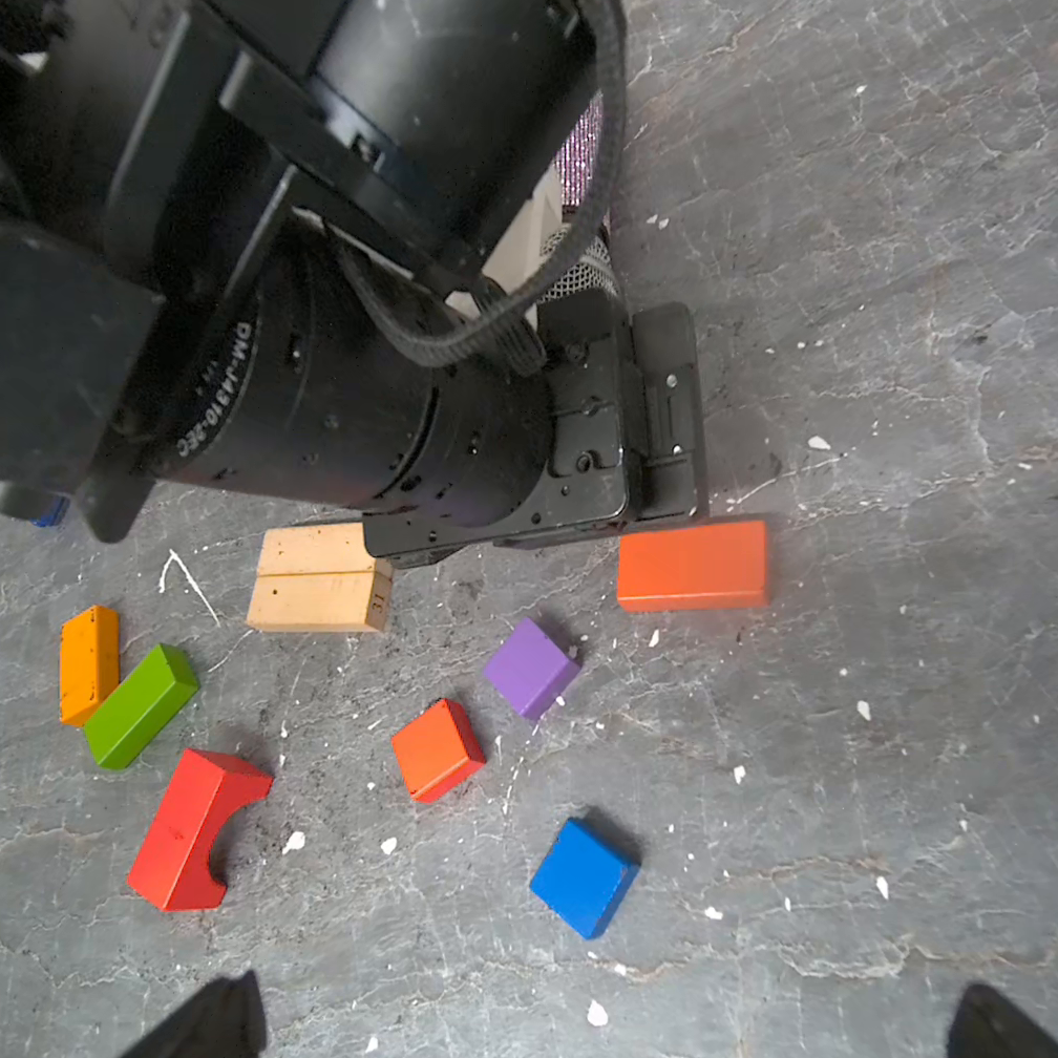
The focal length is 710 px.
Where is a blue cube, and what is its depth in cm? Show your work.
Location: (584, 875)
Edge pixels: (550, 850), (617, 908)
Size in pixels = √((617 - 550)² + (908 - 850)²) = 89 px
Real size ≈ 3.2 cm
Distance = focal length · real size / size in pixels = 710 · 3.2 / 89 = 25.5 cm
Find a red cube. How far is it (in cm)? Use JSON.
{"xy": [437, 749], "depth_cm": 29.7}
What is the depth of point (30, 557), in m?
0.463
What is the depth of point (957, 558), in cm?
26.1
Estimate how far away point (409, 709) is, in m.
0.326
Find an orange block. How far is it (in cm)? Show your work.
Location: (691, 564)
Edge pixels: (618, 569), (767, 563)
Size in pixels = √((767 - 618)² + (569 - 563)²) = 149 px
Real size ≈ 6.0 cm
Distance = focal length · real size / size in pixels = 710 · 6.0 / 149 = 28.6 cm
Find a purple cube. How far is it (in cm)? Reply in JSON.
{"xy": [531, 669], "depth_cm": 29.3}
